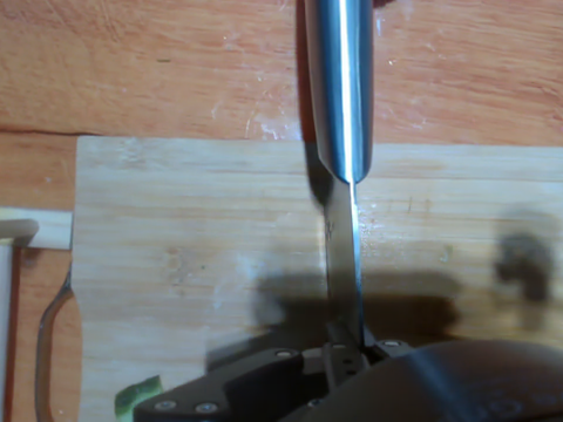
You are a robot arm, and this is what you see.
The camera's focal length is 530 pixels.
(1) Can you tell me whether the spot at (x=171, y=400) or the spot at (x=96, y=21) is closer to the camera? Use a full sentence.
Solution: Looking at the spot at (x=171, y=400) and the spot at (x=96, y=21), the camera sits closer to the spot at (x=171, y=400).
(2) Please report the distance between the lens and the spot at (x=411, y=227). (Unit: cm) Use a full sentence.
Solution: The distance between the lens and the spot at (x=411, y=227) is 25.8 cm.
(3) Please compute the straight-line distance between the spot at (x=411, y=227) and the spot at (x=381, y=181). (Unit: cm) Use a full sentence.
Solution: As the crow flies, the spot at (x=411, y=227) to the spot at (x=381, y=181) is 2.6 cm.
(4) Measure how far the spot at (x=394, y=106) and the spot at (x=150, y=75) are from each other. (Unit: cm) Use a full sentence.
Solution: The spot at (x=394, y=106) and the spot at (x=150, y=75) are 13.0 cm apart.
